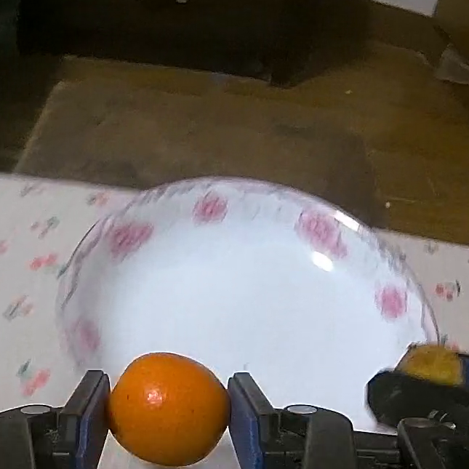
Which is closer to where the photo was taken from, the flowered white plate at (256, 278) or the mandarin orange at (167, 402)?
The mandarin orange is closer.
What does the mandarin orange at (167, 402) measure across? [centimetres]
Looks like 3.1 centimetres.
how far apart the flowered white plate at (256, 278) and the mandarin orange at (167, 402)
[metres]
Somewhere around 0.171 metres.
